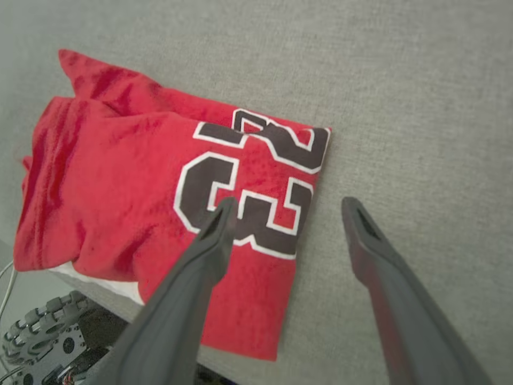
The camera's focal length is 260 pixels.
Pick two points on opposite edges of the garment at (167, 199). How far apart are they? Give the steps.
Actual size ≈ 14.0 cm
Opposite edges: (140, 292), (198, 97)
Size in pixels = √((198 - 140)² + (292 - 97)²) = 203 px
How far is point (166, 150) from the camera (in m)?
0.152
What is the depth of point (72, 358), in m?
0.407
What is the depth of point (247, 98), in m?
0.196
